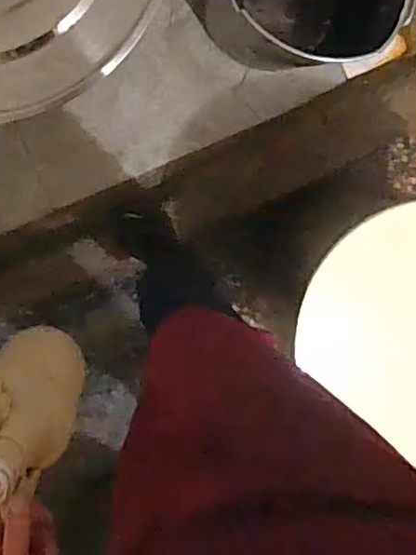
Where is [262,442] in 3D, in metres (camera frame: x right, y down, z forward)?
(0.056, 0.177, 0.705)

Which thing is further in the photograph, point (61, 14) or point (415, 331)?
point (415, 331)

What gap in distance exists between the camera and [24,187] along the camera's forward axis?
1.32 m

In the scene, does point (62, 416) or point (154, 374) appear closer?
point (62, 416)

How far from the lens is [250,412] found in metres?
0.72

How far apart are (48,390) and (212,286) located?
94.1 centimetres

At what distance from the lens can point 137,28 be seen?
648 mm

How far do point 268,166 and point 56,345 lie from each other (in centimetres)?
92.5

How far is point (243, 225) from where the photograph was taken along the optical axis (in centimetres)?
147.5

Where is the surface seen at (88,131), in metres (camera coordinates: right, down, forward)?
(-0.284, -0.345, 1.297)

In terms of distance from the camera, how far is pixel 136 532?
73.9 cm

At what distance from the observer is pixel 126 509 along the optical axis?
0.76m

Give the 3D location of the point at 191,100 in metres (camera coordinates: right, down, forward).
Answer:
(-0.040, -0.427, 1.328)

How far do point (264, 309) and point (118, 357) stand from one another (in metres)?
0.39

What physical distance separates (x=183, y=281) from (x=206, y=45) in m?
0.60

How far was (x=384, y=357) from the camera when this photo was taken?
3.598 ft

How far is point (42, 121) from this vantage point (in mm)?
1255

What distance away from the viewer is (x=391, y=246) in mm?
1036

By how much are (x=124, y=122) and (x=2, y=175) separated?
1.043 ft

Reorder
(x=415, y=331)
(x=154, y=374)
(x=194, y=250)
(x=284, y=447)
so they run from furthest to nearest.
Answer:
1. (x=194, y=250)
2. (x=415, y=331)
3. (x=154, y=374)
4. (x=284, y=447)

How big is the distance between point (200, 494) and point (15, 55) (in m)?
0.56

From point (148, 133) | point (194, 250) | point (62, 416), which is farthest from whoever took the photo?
point (194, 250)

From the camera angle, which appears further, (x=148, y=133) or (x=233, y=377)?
(x=148, y=133)
